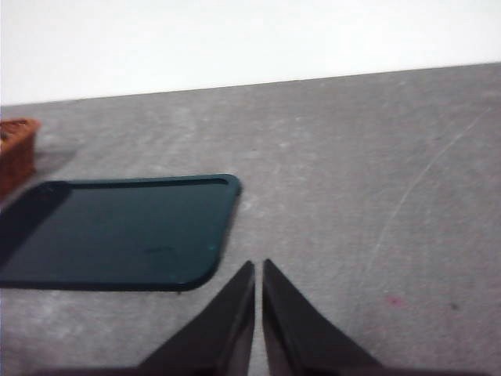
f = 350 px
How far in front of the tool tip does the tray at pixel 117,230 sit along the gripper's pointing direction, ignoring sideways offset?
I'd say 20.8 cm.
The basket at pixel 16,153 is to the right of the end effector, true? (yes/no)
No.
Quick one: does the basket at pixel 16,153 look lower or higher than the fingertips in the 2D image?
The basket at pixel 16,153 is higher in the 2D image.
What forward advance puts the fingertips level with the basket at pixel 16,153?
Approximately 31.9 cm.
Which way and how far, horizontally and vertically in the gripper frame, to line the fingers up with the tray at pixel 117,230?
Shift 13.8 cm to the left and 9.6 cm down.
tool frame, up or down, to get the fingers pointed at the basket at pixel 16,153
The gripper should go down.
